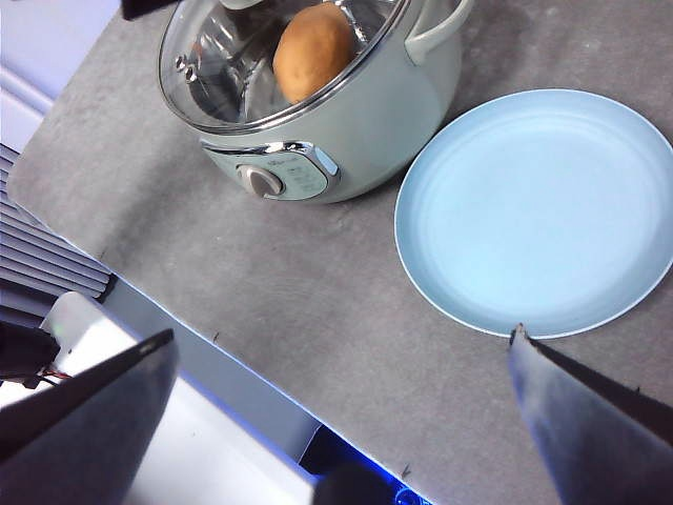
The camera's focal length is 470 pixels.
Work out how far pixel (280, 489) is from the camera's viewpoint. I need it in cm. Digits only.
39.3
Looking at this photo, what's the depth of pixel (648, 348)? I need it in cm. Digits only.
30.4
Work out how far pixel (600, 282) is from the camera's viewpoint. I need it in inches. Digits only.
12.9
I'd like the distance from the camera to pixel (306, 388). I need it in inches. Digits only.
15.7
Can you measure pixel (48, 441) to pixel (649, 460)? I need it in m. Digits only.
0.103
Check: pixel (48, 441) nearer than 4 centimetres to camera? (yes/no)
no
